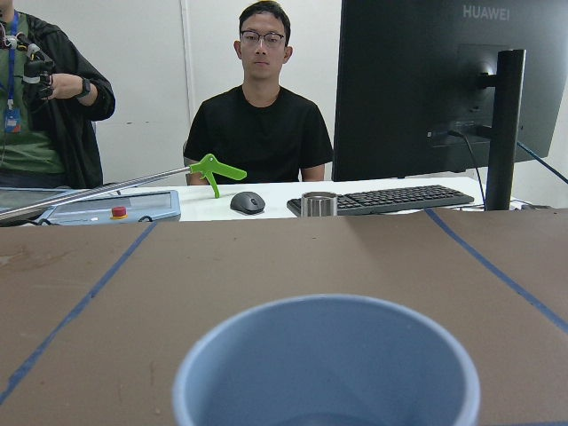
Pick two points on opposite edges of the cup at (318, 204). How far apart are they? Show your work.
Real size ≈ 5.5 cm
Edges: (301, 204), (336, 204)
Apparent size = 336 - 301 = 35 px
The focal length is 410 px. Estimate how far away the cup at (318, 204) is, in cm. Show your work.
Distance = focal length × real size / apparent size = 410 × 5.5 / 35 = 64.4 cm
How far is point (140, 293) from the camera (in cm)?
38.9
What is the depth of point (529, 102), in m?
0.777
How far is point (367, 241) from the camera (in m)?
0.507
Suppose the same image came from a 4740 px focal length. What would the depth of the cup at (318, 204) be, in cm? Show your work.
Distance = focal length × real size / apparent size = 4740 × 5.5 / 35 = 744.9 cm
